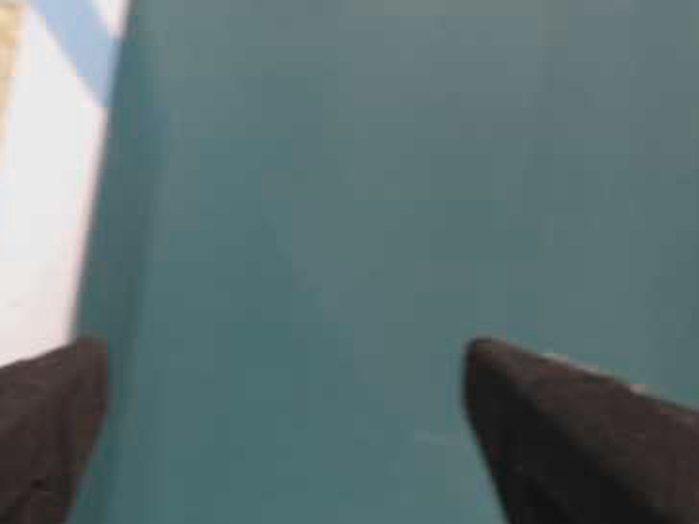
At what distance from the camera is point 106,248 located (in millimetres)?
251

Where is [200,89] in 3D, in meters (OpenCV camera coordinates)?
(-0.031, -0.036, 0.258)

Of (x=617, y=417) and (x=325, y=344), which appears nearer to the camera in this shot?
(x=617, y=417)

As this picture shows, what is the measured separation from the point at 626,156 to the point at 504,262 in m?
0.032

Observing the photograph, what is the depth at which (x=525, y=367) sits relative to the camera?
131 millimetres

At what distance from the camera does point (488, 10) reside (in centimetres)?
25.7

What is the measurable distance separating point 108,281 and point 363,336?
5.4cm

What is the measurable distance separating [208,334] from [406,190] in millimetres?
49

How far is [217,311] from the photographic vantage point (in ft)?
0.808

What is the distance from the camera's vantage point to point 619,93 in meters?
0.251

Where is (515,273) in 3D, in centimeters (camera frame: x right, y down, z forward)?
(3.2, 0.2, 24.3)

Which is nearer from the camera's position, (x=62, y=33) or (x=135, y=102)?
(x=62, y=33)

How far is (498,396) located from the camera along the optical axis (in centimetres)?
13.0

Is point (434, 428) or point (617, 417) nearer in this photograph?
point (617, 417)

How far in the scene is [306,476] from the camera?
0.236 metres

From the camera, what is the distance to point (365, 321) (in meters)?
0.243

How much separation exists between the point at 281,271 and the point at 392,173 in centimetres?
3.0

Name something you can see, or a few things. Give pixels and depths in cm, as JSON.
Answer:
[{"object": "board", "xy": [22, 171], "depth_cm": 21.4}]
